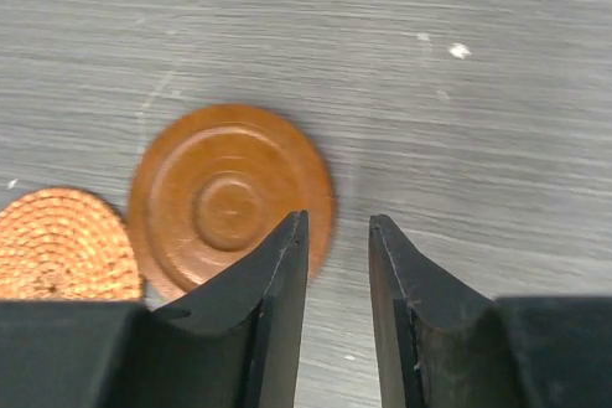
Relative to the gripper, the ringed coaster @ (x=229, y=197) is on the left.
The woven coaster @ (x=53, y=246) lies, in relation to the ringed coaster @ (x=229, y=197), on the left side of it in the image.
